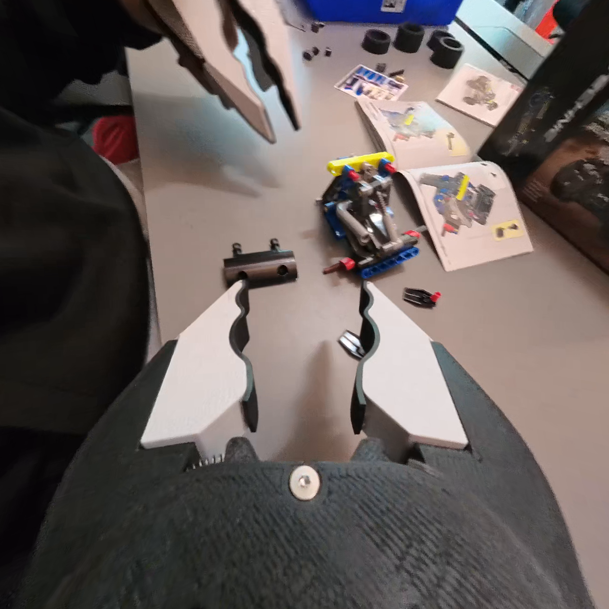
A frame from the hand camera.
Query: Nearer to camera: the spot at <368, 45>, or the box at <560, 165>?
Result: The box at <560, 165>.
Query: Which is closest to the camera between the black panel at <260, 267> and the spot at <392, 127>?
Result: The black panel at <260, 267>, by the look of it.
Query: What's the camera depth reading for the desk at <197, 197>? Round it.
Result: It's about 0.24 metres away.
